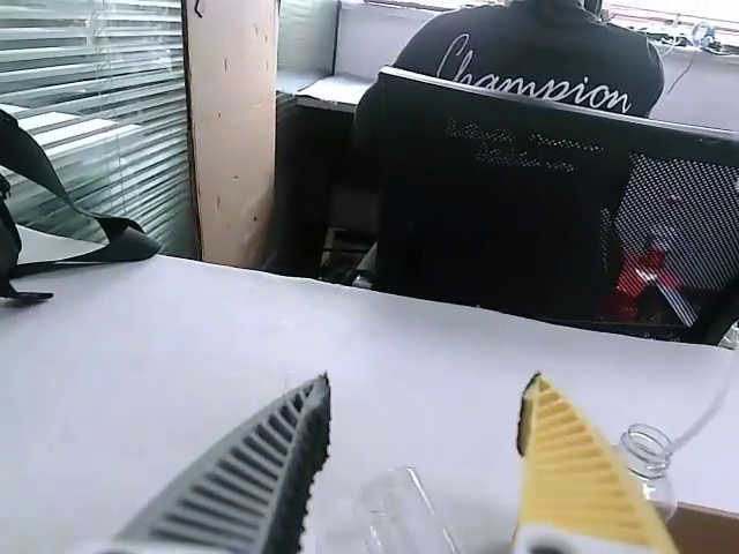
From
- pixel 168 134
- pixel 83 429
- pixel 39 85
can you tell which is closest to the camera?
pixel 83 429

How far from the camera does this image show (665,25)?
2270 millimetres

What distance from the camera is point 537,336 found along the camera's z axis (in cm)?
52.7

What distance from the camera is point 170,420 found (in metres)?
0.372

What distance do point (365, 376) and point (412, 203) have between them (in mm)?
300

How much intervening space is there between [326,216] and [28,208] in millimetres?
1650

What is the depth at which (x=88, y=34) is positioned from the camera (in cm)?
90.1

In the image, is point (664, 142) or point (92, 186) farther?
point (92, 186)

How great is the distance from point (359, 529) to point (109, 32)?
99.4 centimetres

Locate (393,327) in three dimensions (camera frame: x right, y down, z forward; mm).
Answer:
(22, 48, 515)

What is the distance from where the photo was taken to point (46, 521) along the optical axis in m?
0.291

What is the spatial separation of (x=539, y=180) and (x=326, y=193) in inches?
67.52

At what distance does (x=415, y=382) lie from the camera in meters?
0.440

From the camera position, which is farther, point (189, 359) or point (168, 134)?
point (168, 134)

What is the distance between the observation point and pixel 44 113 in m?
0.845

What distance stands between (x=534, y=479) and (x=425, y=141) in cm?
56.1

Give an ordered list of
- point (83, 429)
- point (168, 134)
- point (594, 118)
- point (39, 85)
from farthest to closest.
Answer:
1. point (168, 134)
2. point (39, 85)
3. point (594, 118)
4. point (83, 429)

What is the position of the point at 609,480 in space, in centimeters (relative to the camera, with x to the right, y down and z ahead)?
(4.2, 3.5, 9.2)

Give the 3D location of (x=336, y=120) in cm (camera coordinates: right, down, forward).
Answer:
(-13.9, -64.1, 210.7)

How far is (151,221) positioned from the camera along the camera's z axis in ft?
3.884

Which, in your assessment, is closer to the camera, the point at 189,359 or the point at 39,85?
the point at 189,359

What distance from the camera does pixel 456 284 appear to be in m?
0.732

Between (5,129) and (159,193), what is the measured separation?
671 mm
